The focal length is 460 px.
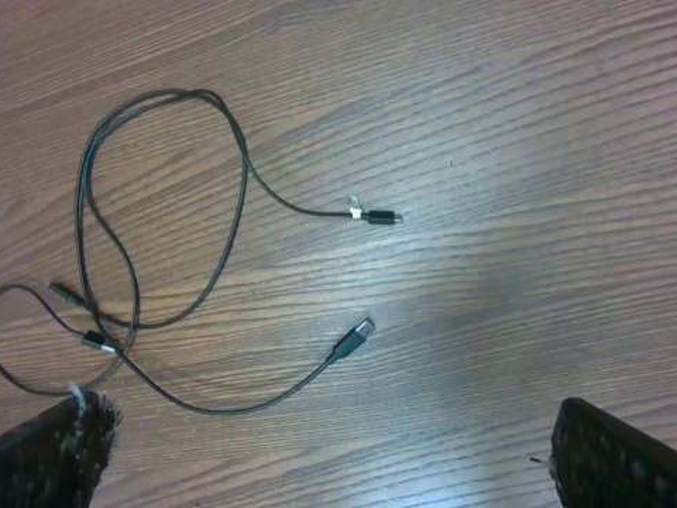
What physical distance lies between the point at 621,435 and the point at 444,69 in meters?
0.350

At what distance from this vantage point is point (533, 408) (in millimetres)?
362

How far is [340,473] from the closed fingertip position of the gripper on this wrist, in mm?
336

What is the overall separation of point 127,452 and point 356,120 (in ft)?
1.227

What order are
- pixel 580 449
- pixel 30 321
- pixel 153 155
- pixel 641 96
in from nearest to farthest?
pixel 580 449 → pixel 641 96 → pixel 153 155 → pixel 30 321

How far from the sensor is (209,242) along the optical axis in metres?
0.415

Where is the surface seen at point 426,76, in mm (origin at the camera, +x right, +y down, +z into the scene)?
(73, -146, 375)

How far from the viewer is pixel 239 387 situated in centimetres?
41.1

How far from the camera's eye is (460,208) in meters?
0.371

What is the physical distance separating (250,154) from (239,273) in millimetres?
106

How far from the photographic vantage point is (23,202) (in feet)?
1.489

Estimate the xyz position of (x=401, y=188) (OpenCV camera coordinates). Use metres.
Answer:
(0.052, -0.054, 0.380)

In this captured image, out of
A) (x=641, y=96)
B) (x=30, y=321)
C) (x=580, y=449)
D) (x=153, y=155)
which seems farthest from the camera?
(x=30, y=321)

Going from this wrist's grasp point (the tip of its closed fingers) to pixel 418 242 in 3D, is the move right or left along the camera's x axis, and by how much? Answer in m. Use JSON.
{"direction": "right", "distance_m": 0.066}

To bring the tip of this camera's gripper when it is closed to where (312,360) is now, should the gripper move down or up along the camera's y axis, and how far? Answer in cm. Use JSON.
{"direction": "down", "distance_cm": 5.8}

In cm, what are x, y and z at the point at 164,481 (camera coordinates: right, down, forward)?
(-16.3, 21.3, 42.7)

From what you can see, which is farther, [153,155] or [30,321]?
[30,321]

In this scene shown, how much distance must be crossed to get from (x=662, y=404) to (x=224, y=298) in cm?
36.1

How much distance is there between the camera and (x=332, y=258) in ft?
1.288

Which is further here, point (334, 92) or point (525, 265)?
point (334, 92)

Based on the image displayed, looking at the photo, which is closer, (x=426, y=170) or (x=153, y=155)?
(x=426, y=170)

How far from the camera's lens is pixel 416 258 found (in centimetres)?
37.9

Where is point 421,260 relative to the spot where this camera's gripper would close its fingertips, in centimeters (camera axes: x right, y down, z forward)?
(6.8, -2.9, 28.3)

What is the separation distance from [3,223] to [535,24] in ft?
1.727

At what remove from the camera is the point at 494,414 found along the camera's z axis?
0.368 metres

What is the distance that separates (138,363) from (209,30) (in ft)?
1.033

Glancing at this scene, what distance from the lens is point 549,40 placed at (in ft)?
1.169
